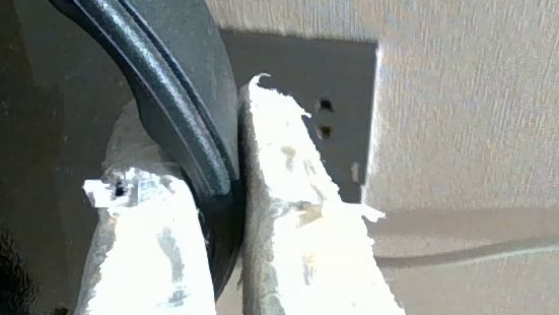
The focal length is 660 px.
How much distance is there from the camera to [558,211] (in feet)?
1.18

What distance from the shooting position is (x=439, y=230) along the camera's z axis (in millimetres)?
390

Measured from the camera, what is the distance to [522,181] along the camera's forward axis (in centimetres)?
35.1

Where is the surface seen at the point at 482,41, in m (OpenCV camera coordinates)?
(0.086, -0.051, 0.305)

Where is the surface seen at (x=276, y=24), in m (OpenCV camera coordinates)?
(-0.003, -0.065, 0.323)

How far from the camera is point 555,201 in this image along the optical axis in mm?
354

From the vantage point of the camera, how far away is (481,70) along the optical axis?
31.4 centimetres

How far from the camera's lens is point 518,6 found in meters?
0.29

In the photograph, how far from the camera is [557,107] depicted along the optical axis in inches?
12.51

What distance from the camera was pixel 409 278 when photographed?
426 mm

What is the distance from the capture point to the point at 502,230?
37.7 cm
